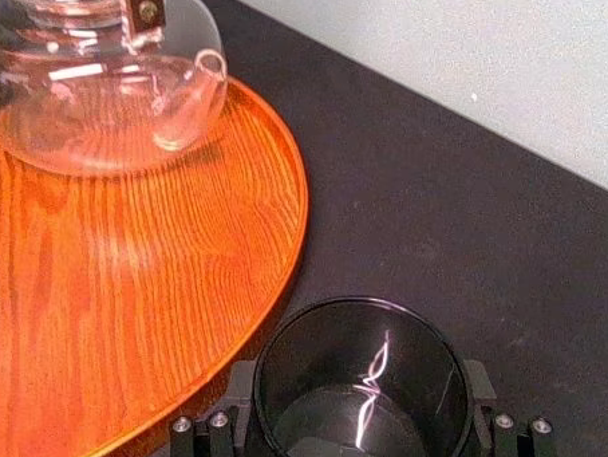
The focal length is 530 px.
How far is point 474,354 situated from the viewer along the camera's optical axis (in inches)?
9.28

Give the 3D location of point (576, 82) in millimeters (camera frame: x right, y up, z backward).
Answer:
(172, 92, -318)

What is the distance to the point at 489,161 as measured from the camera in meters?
0.34

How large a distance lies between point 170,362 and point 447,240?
15.7 cm

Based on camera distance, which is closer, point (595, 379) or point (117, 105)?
point (595, 379)

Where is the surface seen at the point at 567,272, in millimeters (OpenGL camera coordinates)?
(141, -24, -274)

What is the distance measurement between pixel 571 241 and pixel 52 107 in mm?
288

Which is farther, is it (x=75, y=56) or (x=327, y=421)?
(x=75, y=56)

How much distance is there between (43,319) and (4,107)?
119mm

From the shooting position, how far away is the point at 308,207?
30.3 centimetres

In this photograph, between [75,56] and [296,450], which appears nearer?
[296,450]

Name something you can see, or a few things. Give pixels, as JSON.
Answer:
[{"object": "glass", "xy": [359, 394]}]

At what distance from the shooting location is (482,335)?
0.24 m

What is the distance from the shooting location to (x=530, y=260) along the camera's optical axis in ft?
0.91

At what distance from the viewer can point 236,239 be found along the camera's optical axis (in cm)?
27.7

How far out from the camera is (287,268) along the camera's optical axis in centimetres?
24.6

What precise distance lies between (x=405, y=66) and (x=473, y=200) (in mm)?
150

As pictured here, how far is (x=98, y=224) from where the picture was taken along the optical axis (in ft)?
0.93
